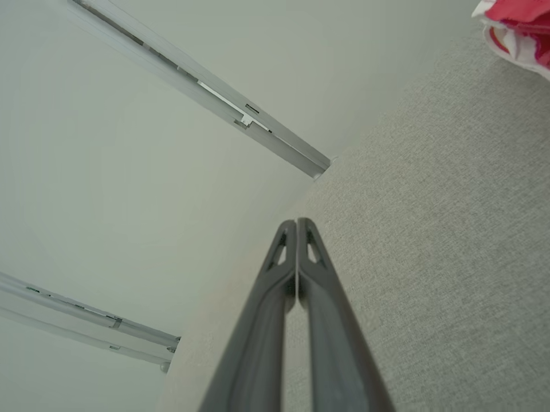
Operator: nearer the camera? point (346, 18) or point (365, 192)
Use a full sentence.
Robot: Looking at point (346, 18) and point (365, 192), what sits nearer the lens is point (365, 192).
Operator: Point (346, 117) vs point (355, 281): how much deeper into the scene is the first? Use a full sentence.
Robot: Measured from the camera, point (346, 117) sits behind point (355, 281) by 44.3 centimeters.
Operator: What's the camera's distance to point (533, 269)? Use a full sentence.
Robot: From the viewpoint of this photo, point (533, 269) is 14.1 centimeters away.
